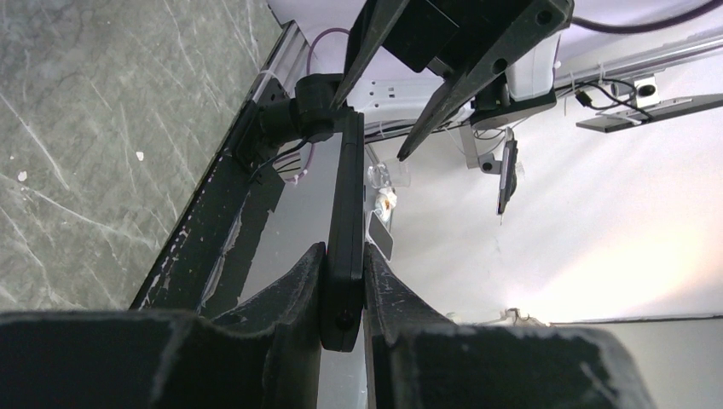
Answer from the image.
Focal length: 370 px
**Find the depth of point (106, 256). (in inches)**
13.3 in.

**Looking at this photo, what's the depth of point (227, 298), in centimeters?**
45.4 cm.

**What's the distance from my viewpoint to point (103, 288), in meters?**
0.331 m.

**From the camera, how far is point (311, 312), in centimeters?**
9.1 cm.

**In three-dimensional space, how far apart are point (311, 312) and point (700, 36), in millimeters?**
918 mm.

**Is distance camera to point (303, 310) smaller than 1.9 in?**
No.

